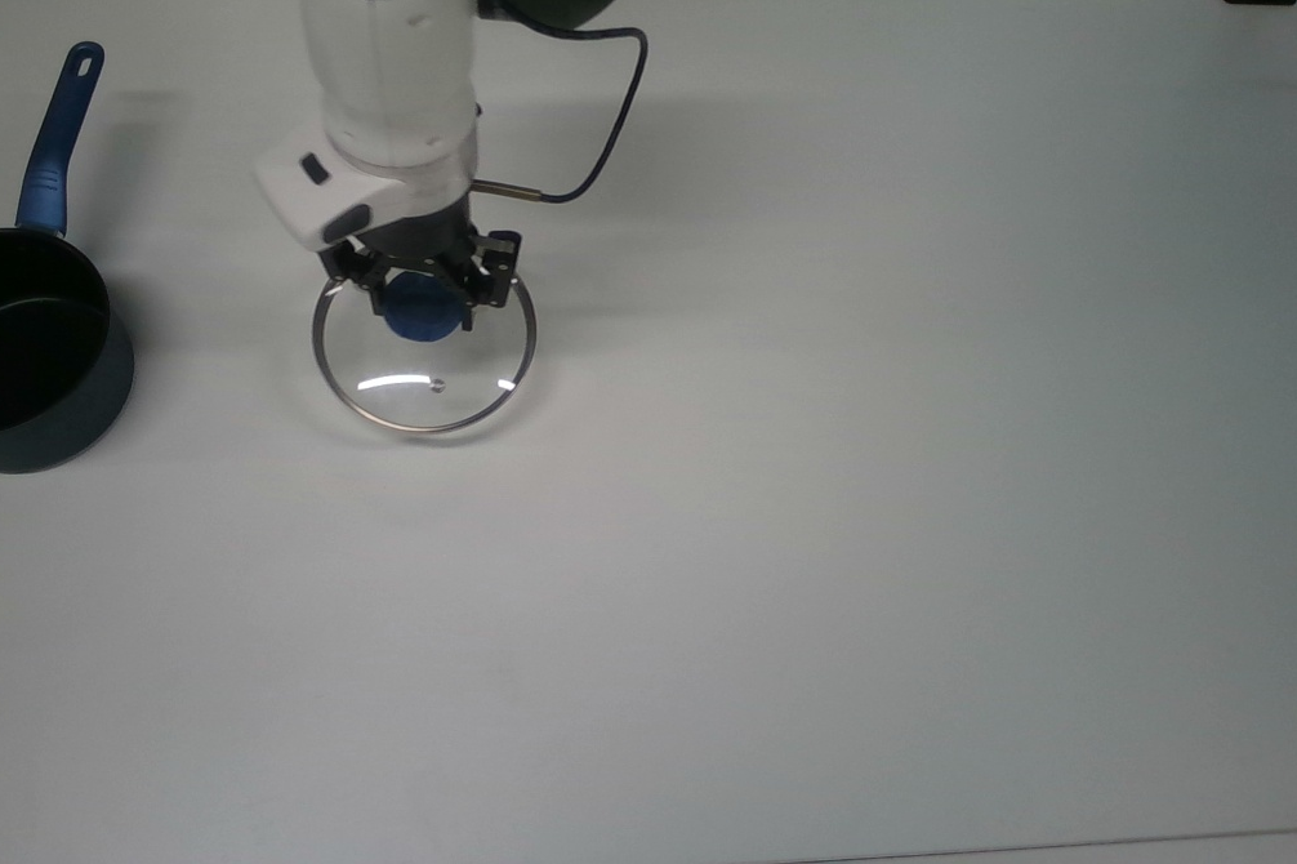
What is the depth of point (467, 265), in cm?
79.5
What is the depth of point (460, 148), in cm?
64.5
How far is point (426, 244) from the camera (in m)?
0.71
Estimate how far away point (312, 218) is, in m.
0.64
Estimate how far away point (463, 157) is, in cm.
65.5
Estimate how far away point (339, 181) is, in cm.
64.2
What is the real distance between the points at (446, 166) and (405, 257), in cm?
9.2
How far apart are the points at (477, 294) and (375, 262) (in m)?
0.08
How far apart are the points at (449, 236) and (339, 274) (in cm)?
12.0
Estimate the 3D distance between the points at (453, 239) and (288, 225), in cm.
11.8
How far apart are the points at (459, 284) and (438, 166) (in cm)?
15.1
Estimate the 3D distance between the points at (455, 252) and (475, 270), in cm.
5.3
